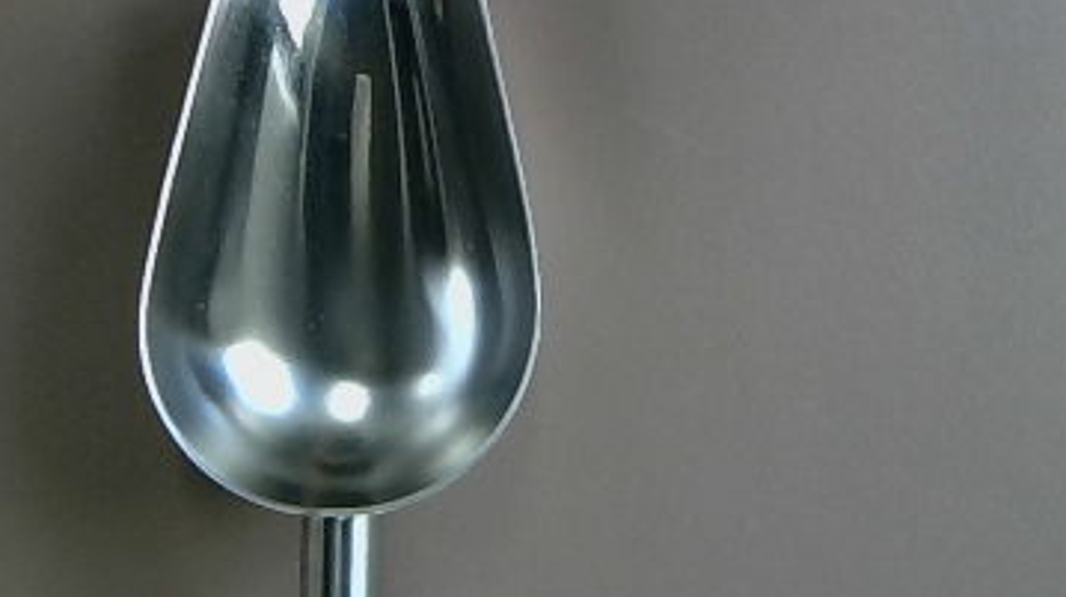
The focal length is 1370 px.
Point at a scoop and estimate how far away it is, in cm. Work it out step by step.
Location: (345, 292)
Edges: (146, 384), (527, 384)
Size in pixels = 527 - 146 = 381 px
Actual size ≈ 9.1 cm
Depth = focal length · actual size / size in pixels = 1370 · 9.1 / 381 = 32.7 cm
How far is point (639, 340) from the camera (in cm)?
37.0
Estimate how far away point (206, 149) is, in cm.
34.1
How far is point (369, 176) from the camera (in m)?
0.344
